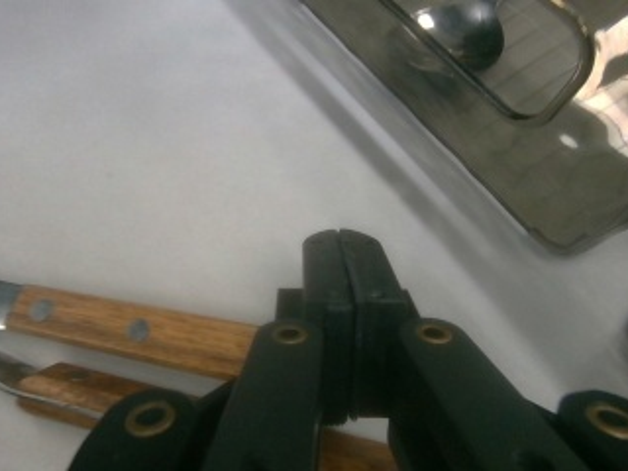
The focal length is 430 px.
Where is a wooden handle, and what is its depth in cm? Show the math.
Position in the image: (191, 342)
Edge pixels: (125, 357), (135, 305)
Span in the image = √((135 − 125)² + (357 − 305)²) = 53 px
Actual span ≈ 1.4 cm
Distance = focal length × actual span / span in the image = 430 × 1.4 / 53 = 11.4 cm
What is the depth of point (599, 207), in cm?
10.6
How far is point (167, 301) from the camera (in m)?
0.126
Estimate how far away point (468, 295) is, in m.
0.128
